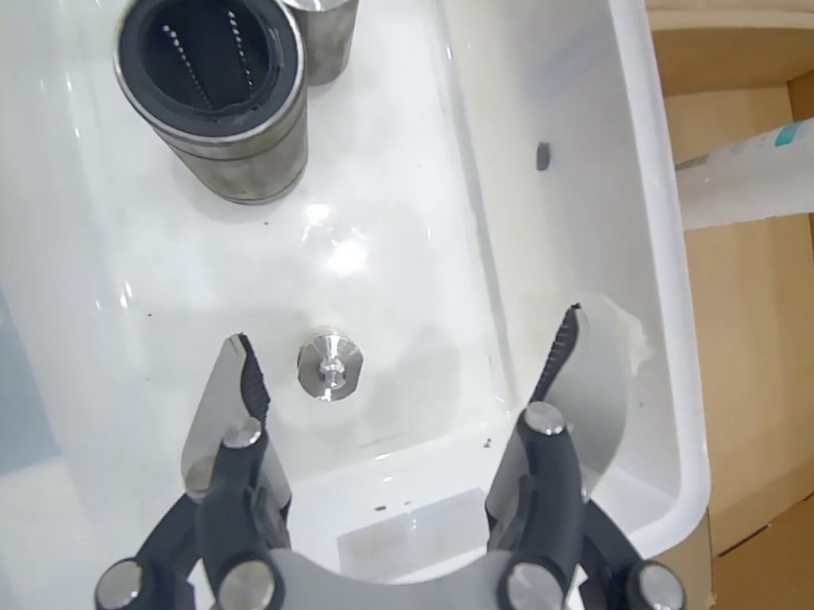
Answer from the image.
Please compare the white bottle near 792,159 and the black-lined steel bearing sleeve near 215,120 and say which is nearer to the camera. The black-lined steel bearing sleeve.
How wide is the small silver fitting near 330,371, for grasping purposes (millimetres)? 29mm.
Need depth of the small silver fitting near 330,371 from the camera. I need it in millimetres. 181mm.
